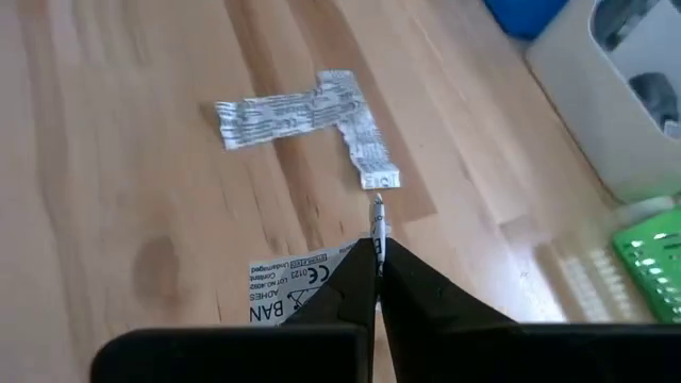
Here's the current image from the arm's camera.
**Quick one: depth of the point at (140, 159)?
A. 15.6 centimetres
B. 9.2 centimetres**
A

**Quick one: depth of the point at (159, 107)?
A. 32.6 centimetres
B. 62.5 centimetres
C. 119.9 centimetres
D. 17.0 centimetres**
D

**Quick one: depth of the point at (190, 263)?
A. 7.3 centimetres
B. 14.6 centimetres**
B

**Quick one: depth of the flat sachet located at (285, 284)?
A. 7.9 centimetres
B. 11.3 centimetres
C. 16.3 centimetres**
B

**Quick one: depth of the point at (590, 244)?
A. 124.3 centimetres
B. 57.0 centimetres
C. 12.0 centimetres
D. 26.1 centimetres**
D

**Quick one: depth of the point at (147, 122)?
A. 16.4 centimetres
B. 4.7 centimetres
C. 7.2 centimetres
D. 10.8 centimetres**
A

